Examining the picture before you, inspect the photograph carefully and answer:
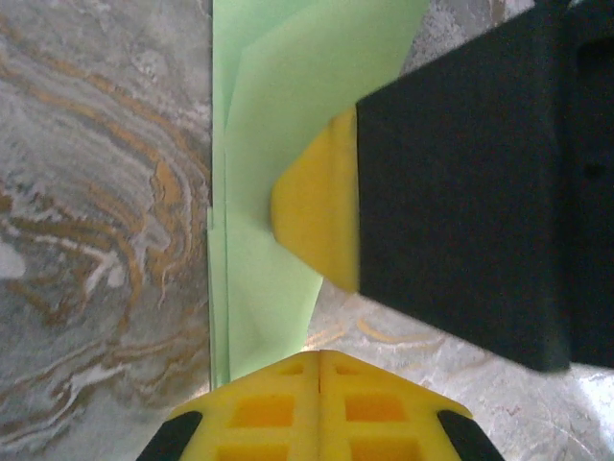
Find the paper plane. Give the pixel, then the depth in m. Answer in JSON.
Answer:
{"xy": [278, 96], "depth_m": 0.102}

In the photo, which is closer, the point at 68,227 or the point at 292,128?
the point at 68,227

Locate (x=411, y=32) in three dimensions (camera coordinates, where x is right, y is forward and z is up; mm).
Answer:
(35, 130, 69)

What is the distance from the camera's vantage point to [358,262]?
7.0 cm

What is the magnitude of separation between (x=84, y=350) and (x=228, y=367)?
35mm

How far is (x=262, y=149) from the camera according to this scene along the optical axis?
0.331ft

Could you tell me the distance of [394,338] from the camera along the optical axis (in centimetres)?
13.8

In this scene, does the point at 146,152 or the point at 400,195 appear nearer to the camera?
the point at 400,195

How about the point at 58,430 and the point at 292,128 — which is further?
the point at 292,128

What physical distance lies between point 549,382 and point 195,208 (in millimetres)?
237

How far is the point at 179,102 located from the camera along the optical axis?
0.087 m

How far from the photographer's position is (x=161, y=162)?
3.39 inches

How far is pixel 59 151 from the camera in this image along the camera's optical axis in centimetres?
7.4

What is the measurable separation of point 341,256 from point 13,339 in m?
0.066

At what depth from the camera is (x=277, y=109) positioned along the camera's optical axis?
102 millimetres

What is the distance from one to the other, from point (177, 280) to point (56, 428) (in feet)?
0.126

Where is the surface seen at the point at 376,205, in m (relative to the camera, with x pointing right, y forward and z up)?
(0.011, 0.067, 0.005)

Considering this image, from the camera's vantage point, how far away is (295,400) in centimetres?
6.8
